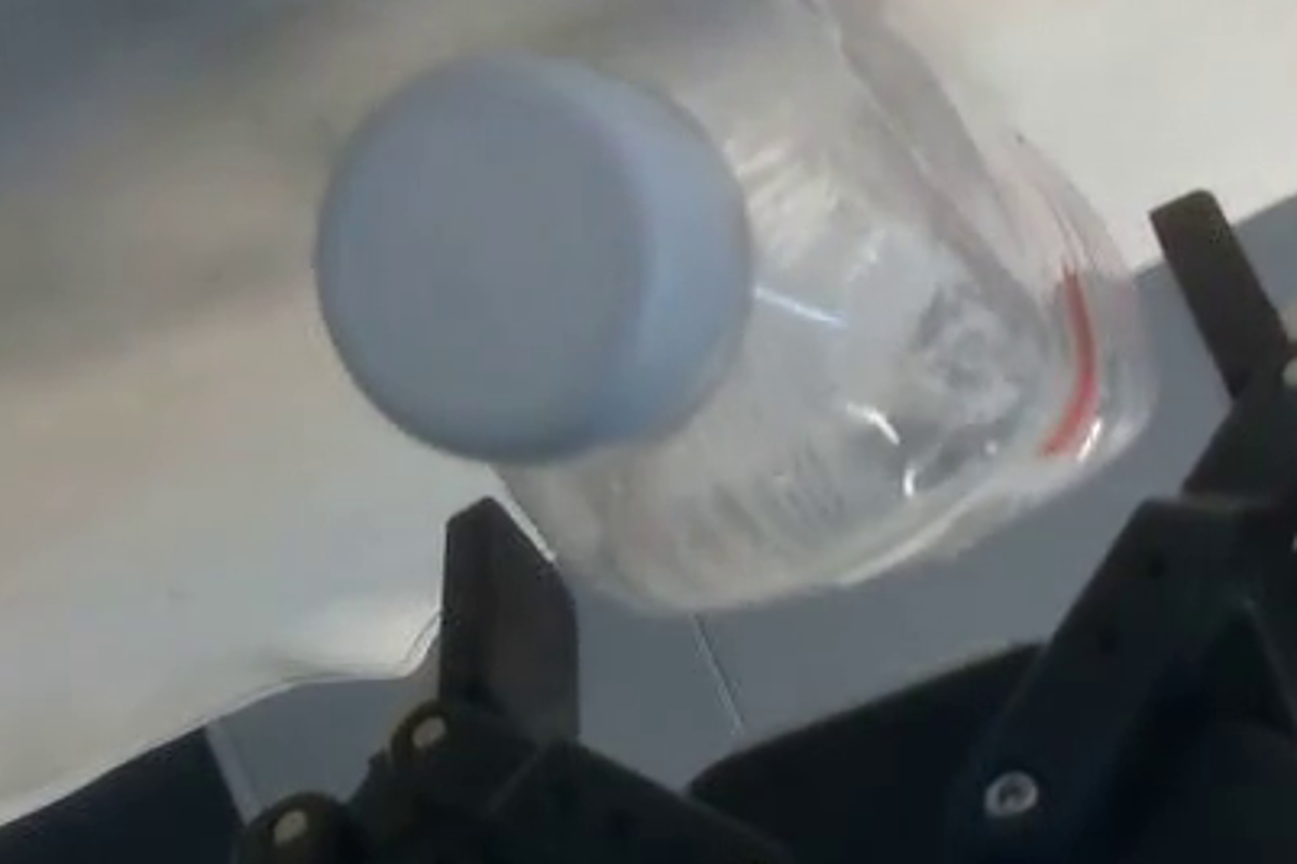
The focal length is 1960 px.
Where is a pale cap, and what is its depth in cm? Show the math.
Location: (528, 257)
Endpoints: (315, 260), (752, 260)
Size in pixels = 752 − 315 = 437 px
Real size ≈ 3.5 cm
Depth = focal length × real size ÷ size in pixels = 1960 × 3.5 ÷ 437 = 15.7 cm
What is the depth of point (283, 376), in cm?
30.5
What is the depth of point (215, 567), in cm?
46.2
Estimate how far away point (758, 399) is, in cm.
18.9
